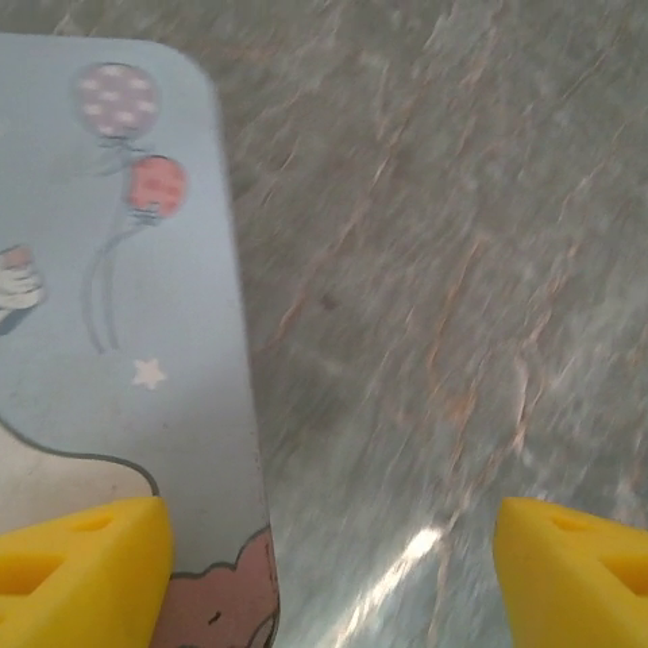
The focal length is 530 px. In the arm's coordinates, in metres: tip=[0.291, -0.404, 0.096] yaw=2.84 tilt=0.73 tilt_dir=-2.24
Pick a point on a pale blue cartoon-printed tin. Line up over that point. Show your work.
Pale blue cartoon-printed tin: at (60, 270)
Going straight down, the gripper lands at: (255, 487)
Error right in the image ≈ -0.049 m
Error up in the image ≈ 0.044 m
Image right, in the arm's axes = (cos(yaw), sin(yaw)) = (cos(2.84), sin(2.84)) = (-0.955, 0.297)
Image up, in the arm's axes = (-sin(yaw), cos(yaw)) = (-0.297, -0.955)
Move = error right × image right + error up × image up = -0.049 × (-0.955, 0.297) + 0.044 × (-0.297, -0.955) = (0.034, -0.057) m
Goal = tip + move = (0.291, -0.404) + (0.034, -0.057) = (0.325, -0.461) m
Length of the move = √(0.034² + (-0.057)²) = 0.066 m
Already lined up (within 0.02 m)? 0.066 ≥ 0.02, so no
